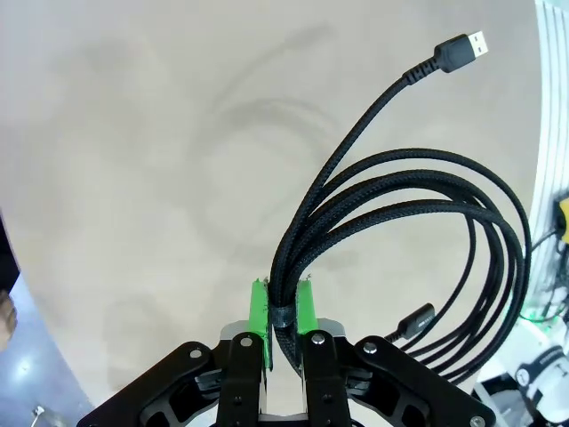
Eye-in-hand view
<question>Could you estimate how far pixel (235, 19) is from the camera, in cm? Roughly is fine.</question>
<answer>Roughly 21 centimetres.</answer>
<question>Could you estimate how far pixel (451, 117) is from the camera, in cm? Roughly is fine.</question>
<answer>Roughly 26 centimetres.</answer>
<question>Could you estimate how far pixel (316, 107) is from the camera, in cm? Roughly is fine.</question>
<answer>Roughly 25 centimetres.</answer>
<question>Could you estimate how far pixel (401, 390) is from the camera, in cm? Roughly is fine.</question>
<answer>Roughly 8 centimetres.</answer>
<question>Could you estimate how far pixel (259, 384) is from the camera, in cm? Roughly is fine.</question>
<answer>Roughly 8 centimetres.</answer>
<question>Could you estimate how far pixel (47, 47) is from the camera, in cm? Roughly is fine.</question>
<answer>Roughly 20 centimetres.</answer>
